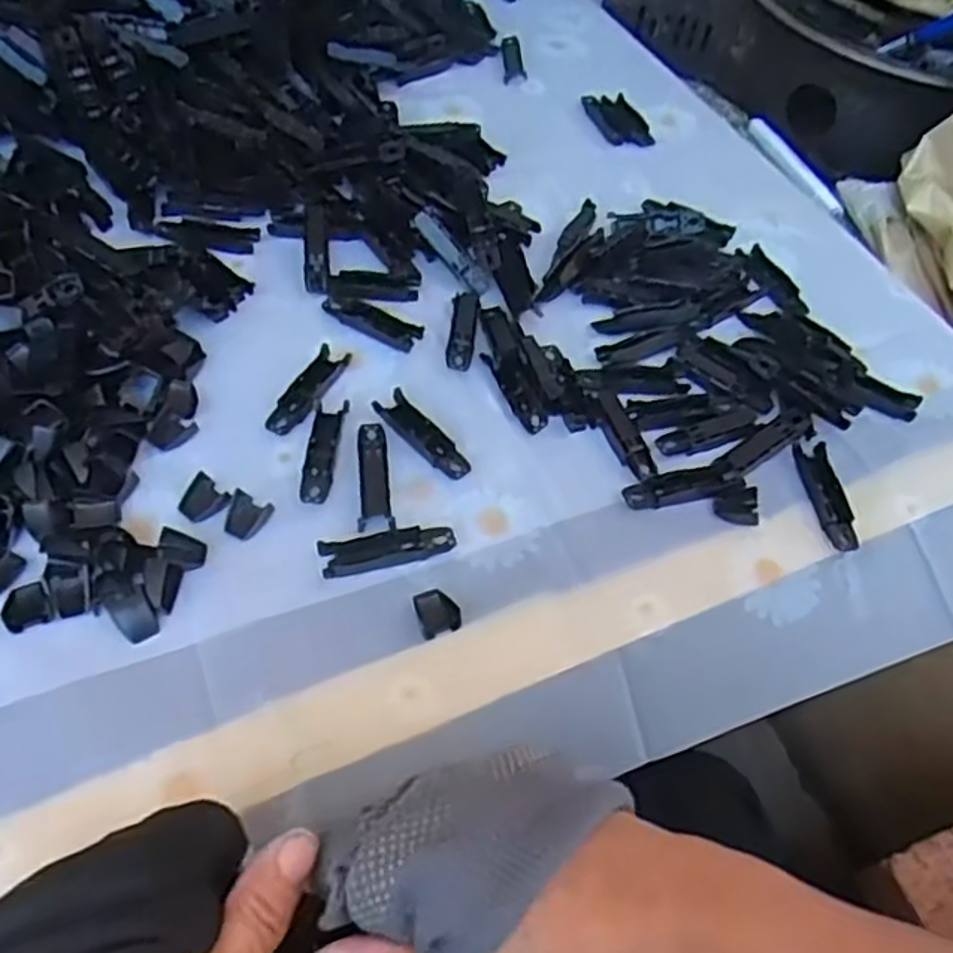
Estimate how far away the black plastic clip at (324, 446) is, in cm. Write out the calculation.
Endpoints: (345, 401), (322, 503)
True size: about 5.5 cm
Size in the image = sqrt((345 - 322)^2 + (503 - 401)^2) = 105 px
Focal length: about 860 px
Distance = focal length * true size / size in the image = 860 * 5.5 / 105 = 45.0 cm
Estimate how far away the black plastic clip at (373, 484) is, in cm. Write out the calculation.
Endpoints: (362, 424), (364, 531)
True size: about 5.5 cm
Size in the image = sqrt((364 - 362)^2 + (531 - 424)^2) = 107 px
Distance = focal length * true size / size in the image = 860 * 5.5 / 107 = 44.2 cm
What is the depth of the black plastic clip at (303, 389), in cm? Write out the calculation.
Endpoints: (347, 353), (282, 435)
True size: about 5.7 cm
Size in the image = sqrt((347 - 282)^2 + (435 - 353)^2) = 105 px
Distance = focal length * true size / size in the image = 860 * 5.7 / 105 = 46.7 cm
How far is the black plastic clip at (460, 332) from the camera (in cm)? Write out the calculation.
Endpoints: (468, 292), (457, 371)
True size: about 4.7 cm
Size in the image = sqrt((468 - 457)^2 + (371 - 292)^2) = 80 px
Distance = focal length * true size / size in the image = 860 * 4.7 / 80 = 50.5 cm
